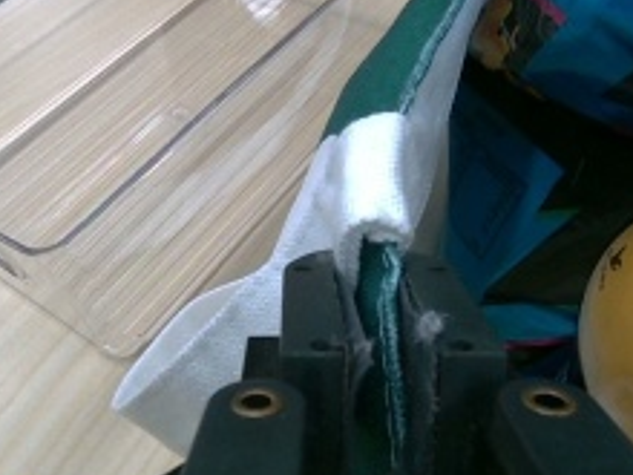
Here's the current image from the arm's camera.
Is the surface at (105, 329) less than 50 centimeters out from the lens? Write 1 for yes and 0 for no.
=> 1
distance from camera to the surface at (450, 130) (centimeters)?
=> ~19.6 centimeters
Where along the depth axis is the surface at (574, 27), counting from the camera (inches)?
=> ~5.2 inches
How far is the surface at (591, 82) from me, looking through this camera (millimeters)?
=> ~135 millimeters
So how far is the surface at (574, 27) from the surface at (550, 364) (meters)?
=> ~0.095 meters
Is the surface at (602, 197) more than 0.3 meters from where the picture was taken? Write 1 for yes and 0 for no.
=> 0
